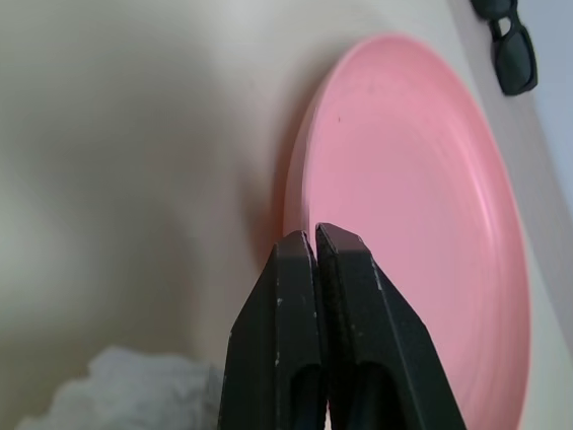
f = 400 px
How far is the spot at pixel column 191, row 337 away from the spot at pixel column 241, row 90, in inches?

3.5 in

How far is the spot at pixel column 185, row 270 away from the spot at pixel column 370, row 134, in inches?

4.3 in

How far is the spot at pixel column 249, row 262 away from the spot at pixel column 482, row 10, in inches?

15.2 in

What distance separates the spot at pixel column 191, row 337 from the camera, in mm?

109 mm

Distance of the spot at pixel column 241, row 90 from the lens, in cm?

14.7 cm

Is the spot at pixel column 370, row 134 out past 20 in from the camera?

No

